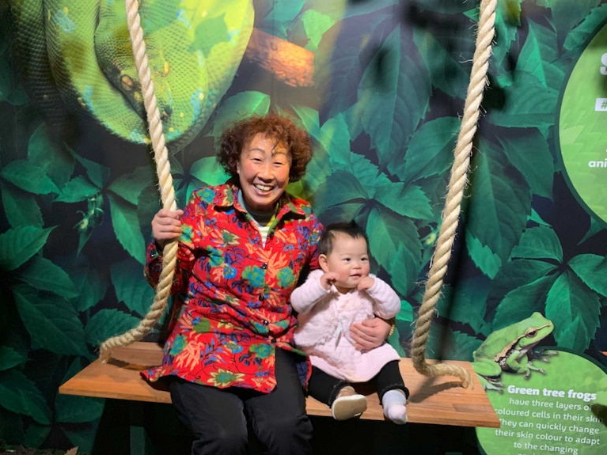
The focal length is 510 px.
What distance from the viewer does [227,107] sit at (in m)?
1.70

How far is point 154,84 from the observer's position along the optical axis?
66.5 inches

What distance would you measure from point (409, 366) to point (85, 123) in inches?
54.6

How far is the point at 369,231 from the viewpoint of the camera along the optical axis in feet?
5.69

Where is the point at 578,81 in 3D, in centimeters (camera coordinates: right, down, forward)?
(86, -46, 160)

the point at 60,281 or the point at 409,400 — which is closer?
the point at 409,400

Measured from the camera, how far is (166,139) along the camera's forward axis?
68.1 inches

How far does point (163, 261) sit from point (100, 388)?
0.46m

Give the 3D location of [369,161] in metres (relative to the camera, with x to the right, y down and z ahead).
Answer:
(0.22, -0.22, 1.70)

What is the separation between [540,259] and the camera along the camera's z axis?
1.71m

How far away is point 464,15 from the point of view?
160 centimetres

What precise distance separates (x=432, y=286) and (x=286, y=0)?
1.00 m

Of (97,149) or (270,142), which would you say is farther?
(97,149)

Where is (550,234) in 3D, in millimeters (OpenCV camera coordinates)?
(813, 23, 1693)

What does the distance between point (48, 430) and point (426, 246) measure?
1.61 m

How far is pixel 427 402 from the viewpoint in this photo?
153 cm

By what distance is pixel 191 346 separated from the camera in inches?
59.1

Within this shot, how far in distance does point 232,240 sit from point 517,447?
126 centimetres

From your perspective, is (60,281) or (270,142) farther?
(60,281)

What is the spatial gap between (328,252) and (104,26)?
1.04 m

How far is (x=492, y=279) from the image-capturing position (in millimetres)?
1734
